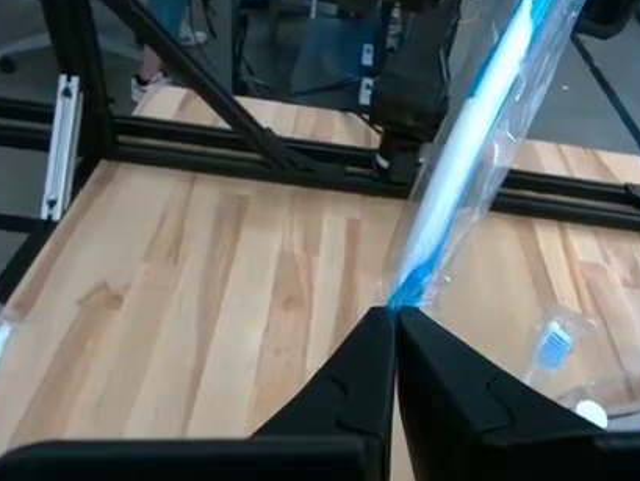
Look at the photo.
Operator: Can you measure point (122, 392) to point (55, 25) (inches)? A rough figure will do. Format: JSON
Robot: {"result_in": 14}
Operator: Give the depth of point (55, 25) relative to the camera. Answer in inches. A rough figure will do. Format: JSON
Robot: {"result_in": 20}
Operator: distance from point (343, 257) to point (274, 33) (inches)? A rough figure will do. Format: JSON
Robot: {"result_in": 94}
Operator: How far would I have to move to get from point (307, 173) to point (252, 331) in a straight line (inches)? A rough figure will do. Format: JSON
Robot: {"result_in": 9}
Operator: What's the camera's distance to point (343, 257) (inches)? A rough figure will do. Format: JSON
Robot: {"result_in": 22}
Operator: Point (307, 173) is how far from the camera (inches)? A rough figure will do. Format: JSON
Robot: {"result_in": 25}
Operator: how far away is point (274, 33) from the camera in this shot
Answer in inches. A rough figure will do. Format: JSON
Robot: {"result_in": 105}
